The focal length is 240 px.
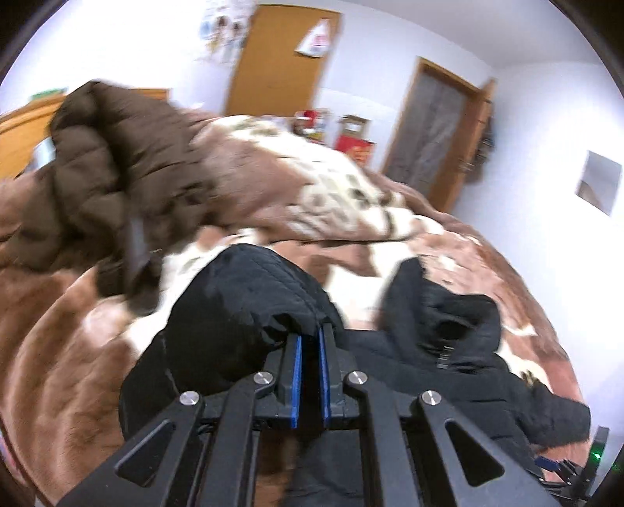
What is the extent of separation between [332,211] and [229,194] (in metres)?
0.251

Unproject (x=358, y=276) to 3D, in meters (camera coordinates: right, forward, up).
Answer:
(0.114, 0.546, -0.021)

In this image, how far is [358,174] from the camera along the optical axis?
2.318ft

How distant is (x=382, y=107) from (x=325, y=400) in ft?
9.445

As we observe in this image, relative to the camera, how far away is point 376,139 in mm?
2352

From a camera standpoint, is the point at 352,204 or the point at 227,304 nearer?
the point at 227,304

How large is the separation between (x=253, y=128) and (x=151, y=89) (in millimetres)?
976

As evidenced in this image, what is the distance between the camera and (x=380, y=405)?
0.060 meters

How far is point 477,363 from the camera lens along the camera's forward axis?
340mm

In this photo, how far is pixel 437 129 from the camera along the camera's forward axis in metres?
2.352

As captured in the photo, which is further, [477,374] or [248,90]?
[248,90]

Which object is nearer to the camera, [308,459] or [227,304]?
[227,304]

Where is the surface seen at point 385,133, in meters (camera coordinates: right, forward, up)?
(0.866, 2.309, 1.512)

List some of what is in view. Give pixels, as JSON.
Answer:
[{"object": "blanket", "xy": [66, 374]}, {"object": "brown coat", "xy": [109, 179]}]

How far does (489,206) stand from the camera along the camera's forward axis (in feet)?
5.905

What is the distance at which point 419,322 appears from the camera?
0.389 meters

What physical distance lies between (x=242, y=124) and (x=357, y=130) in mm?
2177

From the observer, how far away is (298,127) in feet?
5.744
